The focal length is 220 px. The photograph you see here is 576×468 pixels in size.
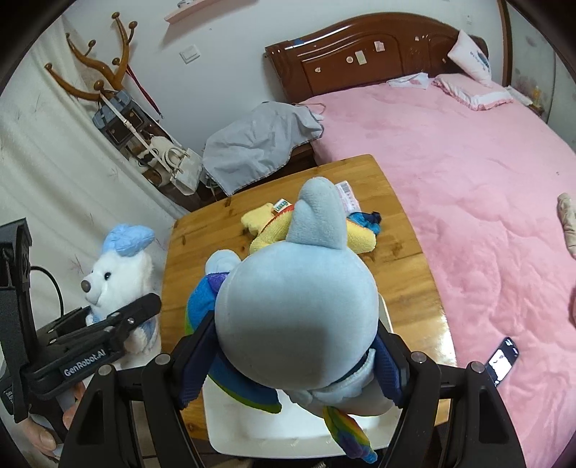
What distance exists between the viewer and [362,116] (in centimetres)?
81.5

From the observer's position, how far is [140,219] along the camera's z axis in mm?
668

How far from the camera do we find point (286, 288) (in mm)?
86

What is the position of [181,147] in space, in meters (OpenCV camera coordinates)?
(-0.527, -0.511, 0.884)

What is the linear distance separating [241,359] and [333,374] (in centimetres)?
4.1

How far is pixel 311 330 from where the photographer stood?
0.083 m

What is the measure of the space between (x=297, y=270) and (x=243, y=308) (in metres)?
0.027

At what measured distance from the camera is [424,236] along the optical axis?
0.516 metres

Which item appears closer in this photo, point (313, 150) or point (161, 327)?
point (161, 327)

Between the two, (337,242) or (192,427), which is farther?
(192,427)

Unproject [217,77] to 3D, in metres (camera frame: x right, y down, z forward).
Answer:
(-0.394, -0.938, 0.852)

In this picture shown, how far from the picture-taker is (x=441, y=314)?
12.45 inches

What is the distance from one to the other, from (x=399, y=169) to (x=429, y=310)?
495mm

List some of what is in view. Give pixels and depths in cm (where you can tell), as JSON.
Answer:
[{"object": "white tray", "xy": [245, 428], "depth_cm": 32.0}, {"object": "yellow plush toy", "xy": [266, 230]}, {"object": "phone", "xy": [502, 360]}, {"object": "grey cloth", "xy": [259, 144], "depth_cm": 88.8}, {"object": "pink tag", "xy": [347, 196], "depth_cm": 45.8}, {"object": "pink bed", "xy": [468, 180], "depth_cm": 53.5}]

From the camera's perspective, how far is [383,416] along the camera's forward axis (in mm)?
267

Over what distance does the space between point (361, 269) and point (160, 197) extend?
1016 mm

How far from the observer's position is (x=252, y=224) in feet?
1.553

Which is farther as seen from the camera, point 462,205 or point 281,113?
point 281,113
